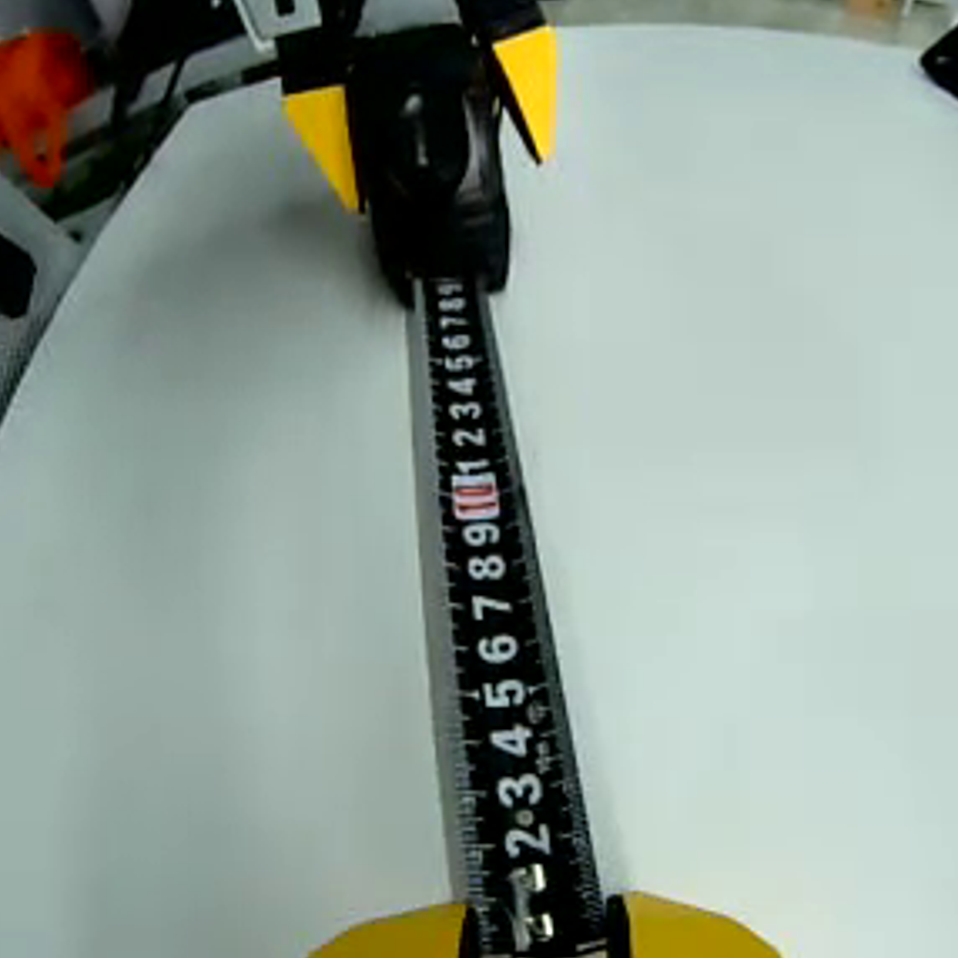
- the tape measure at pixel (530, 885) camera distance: 0.114m
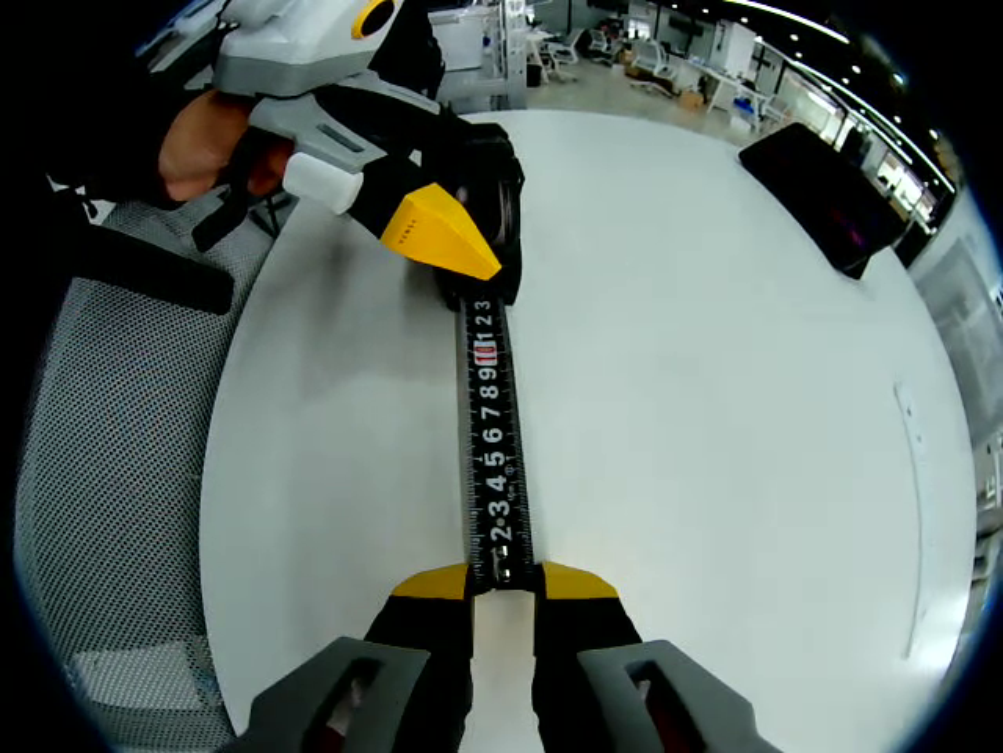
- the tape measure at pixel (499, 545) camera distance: 0.110m
